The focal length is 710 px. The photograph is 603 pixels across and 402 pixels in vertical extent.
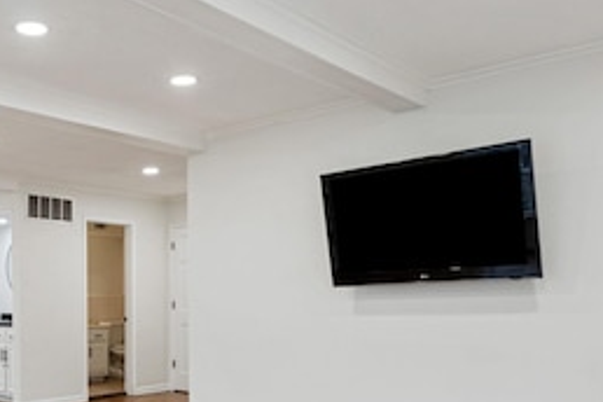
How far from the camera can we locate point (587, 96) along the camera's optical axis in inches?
165

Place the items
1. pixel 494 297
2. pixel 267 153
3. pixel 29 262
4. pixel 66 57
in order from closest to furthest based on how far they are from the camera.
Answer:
pixel 66 57 → pixel 494 297 → pixel 267 153 → pixel 29 262

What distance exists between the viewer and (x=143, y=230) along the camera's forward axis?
8.35m

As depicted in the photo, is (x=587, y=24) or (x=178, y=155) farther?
(x=178, y=155)

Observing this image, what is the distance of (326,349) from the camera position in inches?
190

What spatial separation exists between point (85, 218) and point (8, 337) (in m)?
1.59

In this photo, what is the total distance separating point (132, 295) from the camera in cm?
807

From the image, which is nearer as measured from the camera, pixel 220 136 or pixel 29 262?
pixel 220 136

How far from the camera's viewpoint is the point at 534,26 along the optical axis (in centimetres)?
387

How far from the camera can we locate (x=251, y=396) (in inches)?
201

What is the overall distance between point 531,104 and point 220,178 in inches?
82.9

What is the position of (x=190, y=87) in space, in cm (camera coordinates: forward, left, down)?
(429, 66, -66)

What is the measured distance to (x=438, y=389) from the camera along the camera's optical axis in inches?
174

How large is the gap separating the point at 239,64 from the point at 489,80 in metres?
1.42

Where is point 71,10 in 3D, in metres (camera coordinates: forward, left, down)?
(3.05, 0.98, -0.81)

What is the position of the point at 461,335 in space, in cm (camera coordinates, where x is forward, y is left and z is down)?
(440, -89, 79)

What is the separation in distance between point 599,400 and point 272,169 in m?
2.42

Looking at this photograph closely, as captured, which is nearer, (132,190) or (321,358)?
(321,358)

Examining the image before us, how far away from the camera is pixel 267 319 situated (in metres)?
5.08

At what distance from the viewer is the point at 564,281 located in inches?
163

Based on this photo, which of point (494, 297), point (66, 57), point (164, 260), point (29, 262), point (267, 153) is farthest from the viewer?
point (164, 260)

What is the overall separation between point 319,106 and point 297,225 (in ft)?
2.57

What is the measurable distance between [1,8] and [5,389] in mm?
5509
